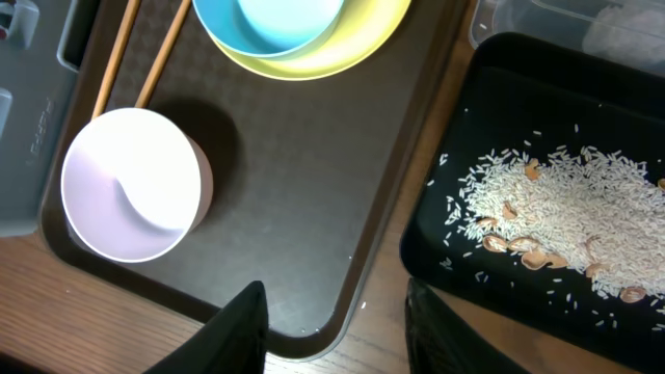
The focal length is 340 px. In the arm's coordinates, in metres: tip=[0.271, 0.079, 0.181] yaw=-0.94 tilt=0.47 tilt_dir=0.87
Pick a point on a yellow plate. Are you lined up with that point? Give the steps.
Yellow plate: at (370, 17)
Where the gripper would land: (357, 233)
Gap right in the image: about 0.010 m
Gap up in the image: about 0.178 m
Image right, in the arm's axes = (cos(yaw), sin(yaw)) = (cos(-0.94), sin(-0.94)) = (0.590, -0.808)
Image up, in the arm's axes = (-sin(yaw), cos(yaw)) = (0.808, 0.590)
Move = gap right * image right + gap up * image up = 0.010 * (0.590, -0.808) + 0.178 * (0.808, 0.590) = (0.150, 0.097) m
Goal = tip + move = (0.271, 0.079) + (0.150, 0.097) = (0.421, 0.176) m
Length of the move = sqrt(0.150^2 + 0.097^2) = 0.179 m
Lined up (within 0.02 m)? 0.179 >= 0.02, so no
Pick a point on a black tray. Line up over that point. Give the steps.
Black tray: at (306, 141)
Where the gripper would land: (357, 233)
Gap right in the image: about -0.045 m
Gap up in the image: about 0.077 m
Image right, in the arm's axes = (cos(yaw), sin(yaw)) = (cos(-0.94), sin(-0.94)) = (0.590, -0.808)
Image up, in the arm's axes = (-sin(yaw), cos(yaw)) = (0.808, 0.590)
Move = gap right * image right + gap up * image up = -0.045 * (0.590, -0.808) + 0.077 * (0.808, 0.590) = (0.036, 0.082) m
Goal = tip + move = (0.271, 0.079) + (0.036, 0.082) = (0.307, 0.161) m
Length of the move = sqrt(0.036^2 + 0.082^2) = 0.090 m
Lined up to begin with (within 0.02 m)? 0.090 >= 0.02, so no
